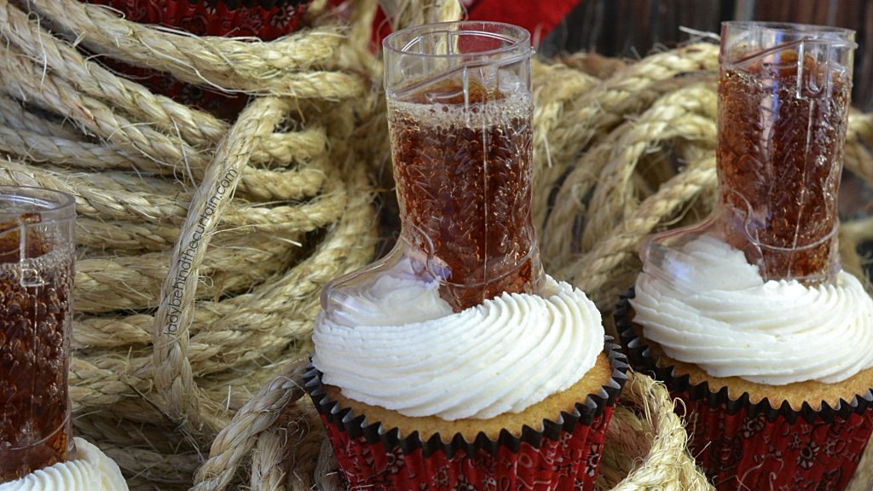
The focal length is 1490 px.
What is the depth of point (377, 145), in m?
0.448
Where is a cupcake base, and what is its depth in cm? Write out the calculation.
Position in the image: (476, 455)
Edges: (335, 453), (603, 440)
Apparent size = sqrt((603 - 335)**2 + (453 - 440)**2) = 268 px
Real size ~ 6.0 cm
Distance from the camera = focal length * real size / apparent size = 1490 * 6.0 / 268 = 33.4 cm
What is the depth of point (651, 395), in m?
0.356
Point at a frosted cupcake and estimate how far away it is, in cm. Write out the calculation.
Position in the image: (462, 295)
Edges: (455, 23), (469, 488)
Apparent size = sqrt((469 - 455)**2 + (488 - 23)**2) = 465 px
Real size ~ 10.4 cm
Distance from the camera = focal length * real size / apparent size = 1490 * 10.4 / 465 = 33.3 cm
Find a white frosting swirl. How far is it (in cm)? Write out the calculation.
Position in the image: (457, 348)
Edges: (315, 353), (601, 345)
Apparent size = sqrt((601 - 315)**2 + (353 - 345)**2) = 286 px
Real size ~ 6.3 cm
Distance from the camera = focal length * real size / apparent size = 1490 * 6.3 / 286 = 32.8 cm
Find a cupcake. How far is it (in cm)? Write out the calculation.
Position in the image: (464, 388)
Edges: (306, 380), (618, 393)
Apparent size = sqrt((618 - 306)**2 + (393 - 380)**2) = 312 px
Real size ~ 6.9 cm
Distance from the camera = focal length * real size / apparent size = 1490 * 6.9 / 312 = 33.0 cm
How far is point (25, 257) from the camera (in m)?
0.318
